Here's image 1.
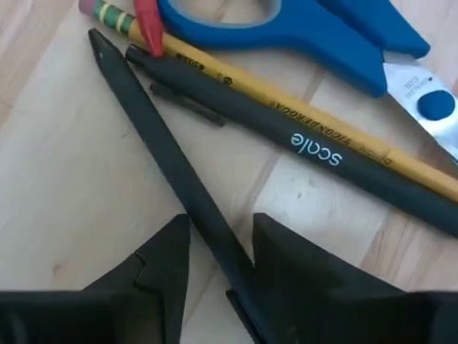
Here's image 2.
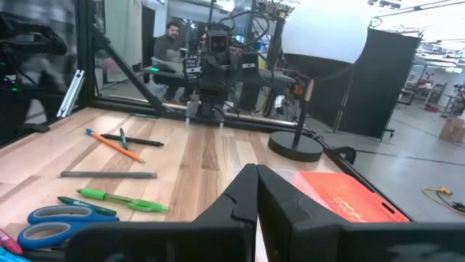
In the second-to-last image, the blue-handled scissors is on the right.
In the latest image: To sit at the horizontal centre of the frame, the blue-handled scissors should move right.
